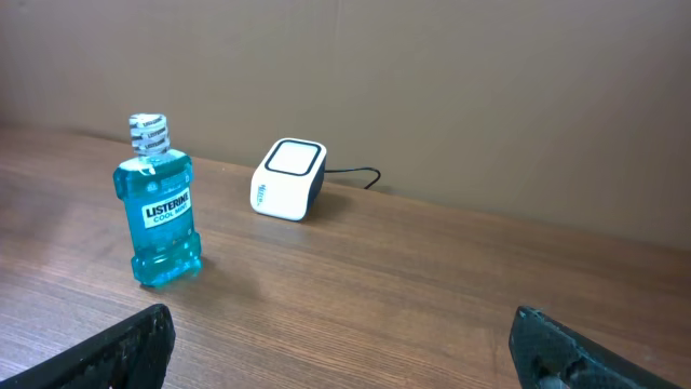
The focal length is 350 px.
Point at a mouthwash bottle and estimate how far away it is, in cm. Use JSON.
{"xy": [154, 176], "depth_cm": 32.4}
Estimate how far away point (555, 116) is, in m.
0.545
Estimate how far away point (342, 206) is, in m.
0.580
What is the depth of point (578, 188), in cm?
57.6
